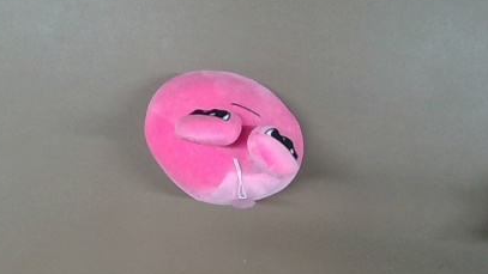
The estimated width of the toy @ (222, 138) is 17.7cm.
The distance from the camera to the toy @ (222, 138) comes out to 42.8cm.
